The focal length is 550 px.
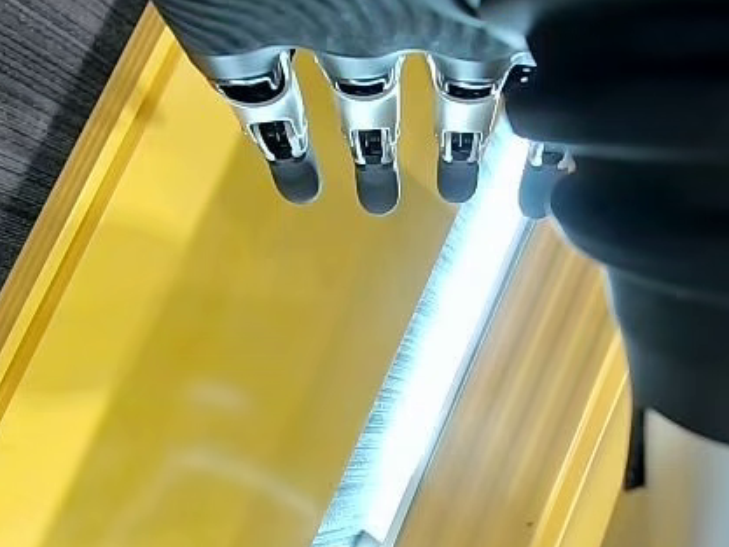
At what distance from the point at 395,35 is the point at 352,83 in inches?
1.96

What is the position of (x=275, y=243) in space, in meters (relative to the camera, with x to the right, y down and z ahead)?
(-0.069, -0.023, 0.444)

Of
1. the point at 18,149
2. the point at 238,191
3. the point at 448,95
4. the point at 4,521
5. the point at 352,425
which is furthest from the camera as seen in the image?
the point at 352,425

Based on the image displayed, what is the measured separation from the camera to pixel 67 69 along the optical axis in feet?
1.562

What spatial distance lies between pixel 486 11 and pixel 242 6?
0.040 metres

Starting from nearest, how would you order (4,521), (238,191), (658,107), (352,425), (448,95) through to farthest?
(658,107) → (448,95) → (4,521) → (238,191) → (352,425)

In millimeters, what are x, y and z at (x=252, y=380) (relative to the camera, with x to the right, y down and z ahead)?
(-94, 92, 470)

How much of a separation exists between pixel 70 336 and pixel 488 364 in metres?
0.256

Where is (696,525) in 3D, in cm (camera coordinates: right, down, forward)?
(4.1, 3.1, 6.3)

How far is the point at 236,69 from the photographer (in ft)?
0.357

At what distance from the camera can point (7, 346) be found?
0.300 metres

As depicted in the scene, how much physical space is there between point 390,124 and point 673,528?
0.124 metres

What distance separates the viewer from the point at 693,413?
59 mm

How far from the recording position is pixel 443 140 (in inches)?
6.47

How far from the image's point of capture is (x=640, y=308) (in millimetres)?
61

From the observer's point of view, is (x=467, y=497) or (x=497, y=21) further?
(x=467, y=497)

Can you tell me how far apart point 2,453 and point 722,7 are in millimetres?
367

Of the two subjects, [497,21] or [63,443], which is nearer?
[497,21]

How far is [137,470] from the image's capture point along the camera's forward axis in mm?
391

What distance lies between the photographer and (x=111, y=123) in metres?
0.321

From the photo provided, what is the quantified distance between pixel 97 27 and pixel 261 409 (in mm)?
347

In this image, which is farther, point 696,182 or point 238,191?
point 238,191

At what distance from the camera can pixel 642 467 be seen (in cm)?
7.0
